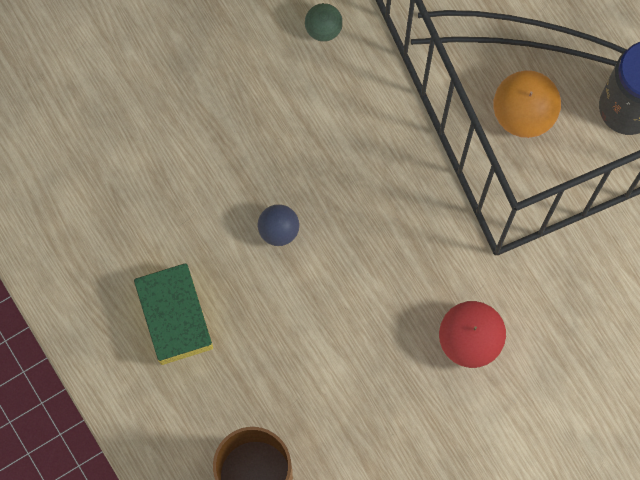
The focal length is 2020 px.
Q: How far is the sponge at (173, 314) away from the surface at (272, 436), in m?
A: Straight line: 0.18 m.
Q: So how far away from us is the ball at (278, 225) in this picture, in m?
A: The camera is 2.04 m from the ball at (278, 225).
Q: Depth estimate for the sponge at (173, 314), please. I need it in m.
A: About 2.02 m.
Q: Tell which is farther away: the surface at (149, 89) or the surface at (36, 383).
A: That's the surface at (36, 383).
